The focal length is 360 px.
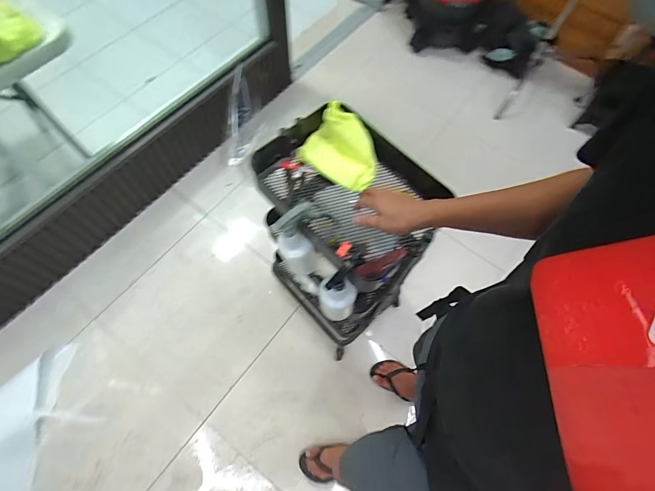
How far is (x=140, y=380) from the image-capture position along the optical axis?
135.9 centimetres

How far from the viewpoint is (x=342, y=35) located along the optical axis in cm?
200.9

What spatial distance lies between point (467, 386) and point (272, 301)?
1.045 meters

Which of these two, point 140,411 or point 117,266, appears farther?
point 117,266

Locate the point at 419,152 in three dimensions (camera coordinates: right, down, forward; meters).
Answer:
(0.446, -0.451, 1.732)

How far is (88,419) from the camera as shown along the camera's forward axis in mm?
1255

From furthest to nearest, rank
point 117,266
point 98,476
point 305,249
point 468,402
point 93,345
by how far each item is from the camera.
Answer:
point 117,266
point 93,345
point 98,476
point 305,249
point 468,402

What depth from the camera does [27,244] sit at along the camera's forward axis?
1.272m

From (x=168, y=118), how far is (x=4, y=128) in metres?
0.686

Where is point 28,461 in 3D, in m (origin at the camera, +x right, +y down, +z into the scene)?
(-1.041, 0.752, 1.243)

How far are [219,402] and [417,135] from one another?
1436mm

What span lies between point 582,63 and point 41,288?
2672 mm

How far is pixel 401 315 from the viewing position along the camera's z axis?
1.501m

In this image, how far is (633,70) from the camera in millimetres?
1549

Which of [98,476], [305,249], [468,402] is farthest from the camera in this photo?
[98,476]

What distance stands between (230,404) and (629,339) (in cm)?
141.0

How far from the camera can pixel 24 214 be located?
1.264 meters

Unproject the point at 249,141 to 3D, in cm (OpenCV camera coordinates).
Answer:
(-38.6, -51.3, 175.9)

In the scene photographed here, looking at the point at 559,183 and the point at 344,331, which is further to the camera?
the point at 344,331

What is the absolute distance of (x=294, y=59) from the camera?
1973 millimetres

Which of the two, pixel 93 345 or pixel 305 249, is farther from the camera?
pixel 93 345

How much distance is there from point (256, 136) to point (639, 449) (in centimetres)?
184.8

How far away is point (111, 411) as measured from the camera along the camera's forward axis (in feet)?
4.227
